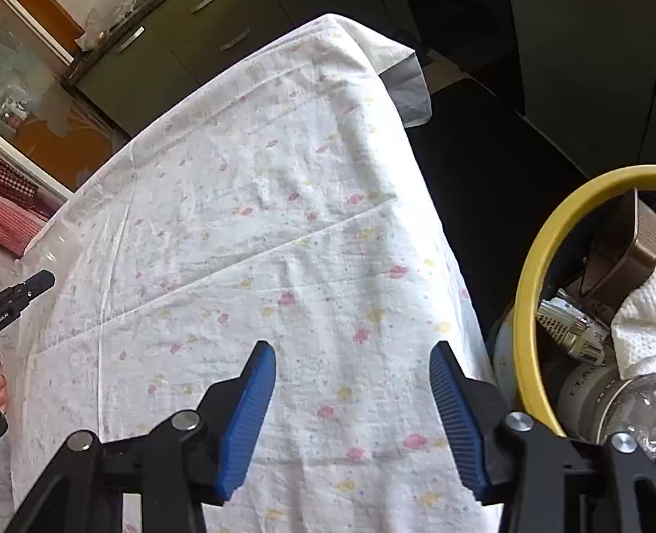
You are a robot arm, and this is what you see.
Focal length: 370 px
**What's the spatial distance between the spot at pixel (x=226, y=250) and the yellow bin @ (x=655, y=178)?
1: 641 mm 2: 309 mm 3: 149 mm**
2

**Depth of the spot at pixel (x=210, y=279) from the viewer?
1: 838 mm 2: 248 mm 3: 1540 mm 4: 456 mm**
2

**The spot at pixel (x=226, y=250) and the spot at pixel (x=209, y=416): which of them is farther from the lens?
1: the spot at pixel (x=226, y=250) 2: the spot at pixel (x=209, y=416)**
1

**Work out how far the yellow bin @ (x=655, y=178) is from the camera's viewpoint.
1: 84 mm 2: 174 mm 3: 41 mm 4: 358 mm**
2

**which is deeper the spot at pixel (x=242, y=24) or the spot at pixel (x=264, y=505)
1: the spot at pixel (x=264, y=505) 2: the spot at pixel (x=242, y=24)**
2

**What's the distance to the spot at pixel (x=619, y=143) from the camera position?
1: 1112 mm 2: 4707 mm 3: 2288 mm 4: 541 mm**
4

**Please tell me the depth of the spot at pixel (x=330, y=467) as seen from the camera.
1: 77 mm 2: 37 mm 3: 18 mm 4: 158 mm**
4

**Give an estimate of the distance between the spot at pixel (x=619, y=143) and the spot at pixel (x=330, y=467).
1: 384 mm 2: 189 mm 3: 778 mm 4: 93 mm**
3

